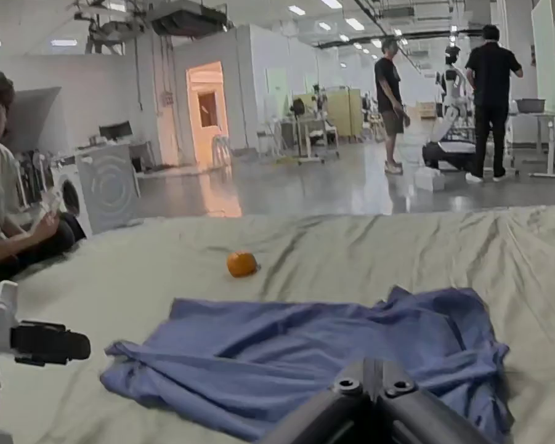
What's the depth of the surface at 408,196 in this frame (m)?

3.14

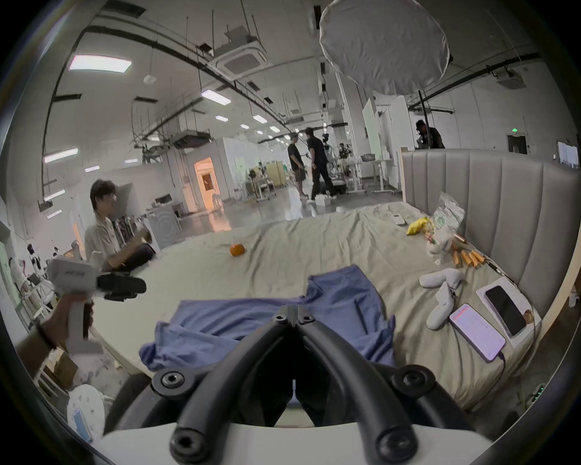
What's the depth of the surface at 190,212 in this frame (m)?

7.14

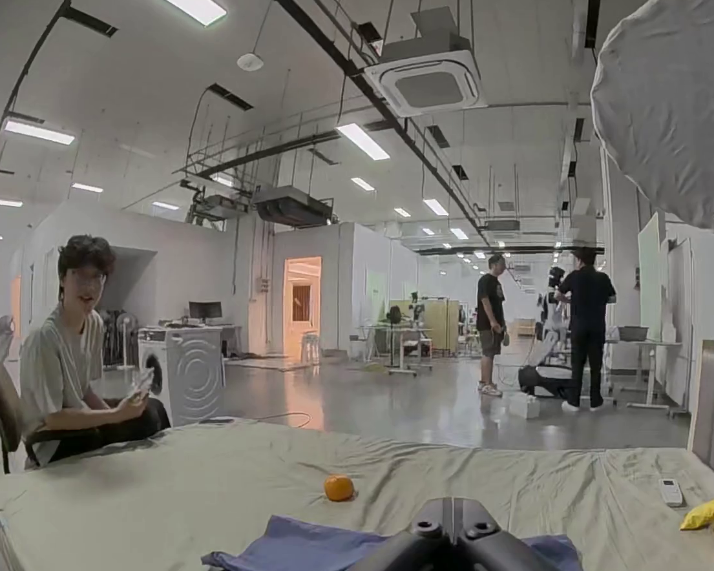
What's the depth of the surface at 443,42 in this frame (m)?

2.99

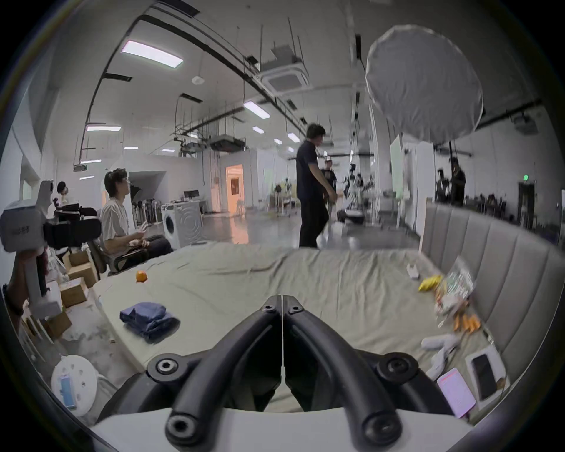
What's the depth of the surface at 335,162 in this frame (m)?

7.30

